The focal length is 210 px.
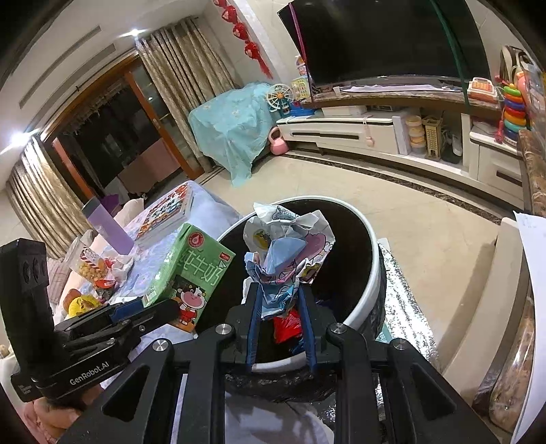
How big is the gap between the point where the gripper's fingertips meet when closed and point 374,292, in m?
0.066

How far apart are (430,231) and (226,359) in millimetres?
846

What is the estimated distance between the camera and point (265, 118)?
162.7 cm

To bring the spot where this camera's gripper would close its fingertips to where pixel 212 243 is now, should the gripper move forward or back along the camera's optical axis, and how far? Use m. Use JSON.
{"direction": "forward", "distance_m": 0.037}

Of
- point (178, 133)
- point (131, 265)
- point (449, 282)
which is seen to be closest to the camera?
point (131, 265)

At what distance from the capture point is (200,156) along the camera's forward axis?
2326mm

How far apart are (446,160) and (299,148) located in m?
1.241

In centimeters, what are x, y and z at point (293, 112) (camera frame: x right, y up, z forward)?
(13.0, 98.0, 148.5)

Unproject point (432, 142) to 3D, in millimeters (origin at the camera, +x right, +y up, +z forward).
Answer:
(721, 424, 710)

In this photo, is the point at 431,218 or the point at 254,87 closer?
the point at 431,218

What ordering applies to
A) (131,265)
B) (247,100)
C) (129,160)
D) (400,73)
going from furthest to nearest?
(129,160), (247,100), (400,73), (131,265)

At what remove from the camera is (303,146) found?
163.4 centimetres

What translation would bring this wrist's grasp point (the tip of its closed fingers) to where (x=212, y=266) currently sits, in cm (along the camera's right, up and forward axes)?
(-5.5, 1.0, 3.7)

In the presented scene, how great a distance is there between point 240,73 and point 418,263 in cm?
270.1

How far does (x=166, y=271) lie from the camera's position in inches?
5.87

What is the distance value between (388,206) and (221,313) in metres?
0.866

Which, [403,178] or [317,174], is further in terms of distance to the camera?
[317,174]

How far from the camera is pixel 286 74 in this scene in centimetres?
149.7

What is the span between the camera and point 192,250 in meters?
0.157

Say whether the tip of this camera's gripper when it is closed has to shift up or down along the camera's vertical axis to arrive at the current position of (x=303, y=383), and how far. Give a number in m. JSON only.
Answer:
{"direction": "down", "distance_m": 0.058}

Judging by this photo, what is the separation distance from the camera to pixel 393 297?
0.382 meters

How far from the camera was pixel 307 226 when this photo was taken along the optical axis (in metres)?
0.126

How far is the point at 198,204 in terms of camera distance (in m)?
0.466

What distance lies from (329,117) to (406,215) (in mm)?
777

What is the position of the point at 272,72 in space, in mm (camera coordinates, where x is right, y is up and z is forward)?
(-46, 1495, 1520)

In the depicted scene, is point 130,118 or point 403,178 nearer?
point 403,178

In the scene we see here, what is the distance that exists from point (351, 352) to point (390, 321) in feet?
1.219
